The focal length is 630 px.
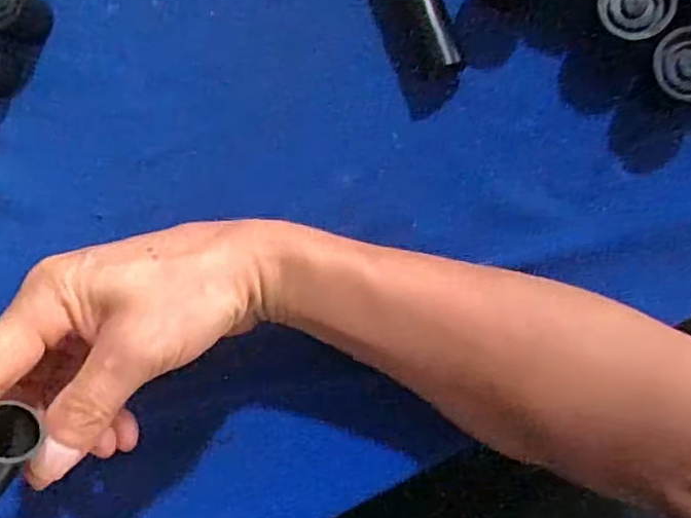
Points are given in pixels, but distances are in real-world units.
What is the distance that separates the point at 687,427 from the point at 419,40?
22.2 centimetres

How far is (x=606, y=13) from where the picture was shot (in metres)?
0.30

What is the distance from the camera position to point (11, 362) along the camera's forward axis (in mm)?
243

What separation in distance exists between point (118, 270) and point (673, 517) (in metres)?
0.26

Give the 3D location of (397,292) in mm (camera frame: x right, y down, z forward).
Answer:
(23, 15, 280)

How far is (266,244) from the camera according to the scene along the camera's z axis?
273 millimetres

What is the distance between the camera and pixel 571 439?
27.4cm

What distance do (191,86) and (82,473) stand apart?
228 millimetres

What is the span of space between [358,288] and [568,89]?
15.7 cm

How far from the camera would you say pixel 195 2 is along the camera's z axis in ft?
1.18

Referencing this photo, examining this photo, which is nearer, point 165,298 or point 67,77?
point 165,298

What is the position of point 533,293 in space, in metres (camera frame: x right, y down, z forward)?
(0.081, 0.015, 0.273)

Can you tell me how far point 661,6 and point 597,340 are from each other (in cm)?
16.1

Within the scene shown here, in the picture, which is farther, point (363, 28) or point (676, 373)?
point (363, 28)

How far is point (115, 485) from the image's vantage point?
34.8cm

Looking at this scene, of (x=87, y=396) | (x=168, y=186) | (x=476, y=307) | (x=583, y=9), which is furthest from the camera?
(x=168, y=186)

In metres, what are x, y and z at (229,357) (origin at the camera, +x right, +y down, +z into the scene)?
(-0.065, 0.055, 0.349)

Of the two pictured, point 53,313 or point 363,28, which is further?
point 363,28

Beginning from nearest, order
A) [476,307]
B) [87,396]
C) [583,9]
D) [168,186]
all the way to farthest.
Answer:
1. [87,396]
2. [476,307]
3. [583,9]
4. [168,186]

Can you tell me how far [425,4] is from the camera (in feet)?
1.07

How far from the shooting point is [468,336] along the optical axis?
0.28 m

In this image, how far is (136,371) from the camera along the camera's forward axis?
9.84 inches
